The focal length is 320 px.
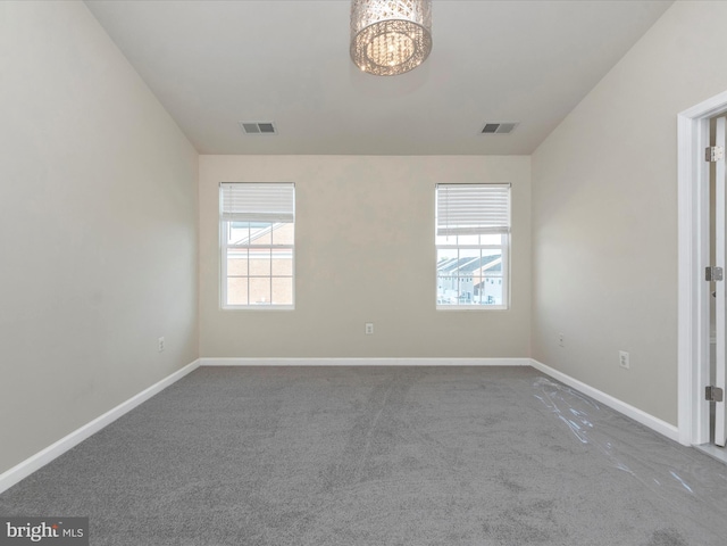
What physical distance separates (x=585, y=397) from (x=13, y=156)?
4413 mm

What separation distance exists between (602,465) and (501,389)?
125 cm

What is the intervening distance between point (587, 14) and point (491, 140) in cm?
139

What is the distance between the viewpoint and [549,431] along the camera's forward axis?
7.39 ft

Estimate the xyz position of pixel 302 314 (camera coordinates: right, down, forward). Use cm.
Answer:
(-74, 51, 393)

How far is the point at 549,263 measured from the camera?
3.58 m

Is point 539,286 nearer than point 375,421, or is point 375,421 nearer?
point 375,421

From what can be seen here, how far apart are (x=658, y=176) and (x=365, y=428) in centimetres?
275

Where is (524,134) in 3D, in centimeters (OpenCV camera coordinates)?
(177, -152, 354)

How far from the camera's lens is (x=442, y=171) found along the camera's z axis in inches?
156

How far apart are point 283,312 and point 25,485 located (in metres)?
2.47

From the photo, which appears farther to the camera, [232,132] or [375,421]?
[232,132]

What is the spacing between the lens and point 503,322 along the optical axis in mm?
3943

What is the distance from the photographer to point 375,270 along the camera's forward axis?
3943mm

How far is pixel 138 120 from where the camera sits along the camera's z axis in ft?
9.12

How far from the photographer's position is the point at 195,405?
2.74 metres

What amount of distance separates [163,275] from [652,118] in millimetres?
4287

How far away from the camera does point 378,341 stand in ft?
12.9

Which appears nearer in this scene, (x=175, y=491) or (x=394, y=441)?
(x=175, y=491)

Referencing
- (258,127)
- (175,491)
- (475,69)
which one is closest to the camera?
(175,491)

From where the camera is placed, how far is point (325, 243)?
3.93m

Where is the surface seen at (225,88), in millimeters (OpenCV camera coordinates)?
(-1257, -1681, 2934)

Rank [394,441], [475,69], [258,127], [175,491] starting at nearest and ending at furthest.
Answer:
1. [175,491]
2. [394,441]
3. [475,69]
4. [258,127]
